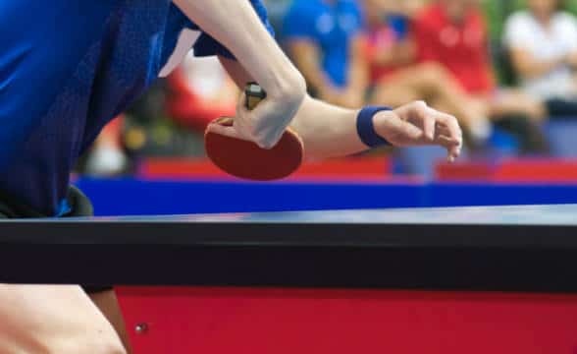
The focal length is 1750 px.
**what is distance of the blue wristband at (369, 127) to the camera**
280.1 cm or so.

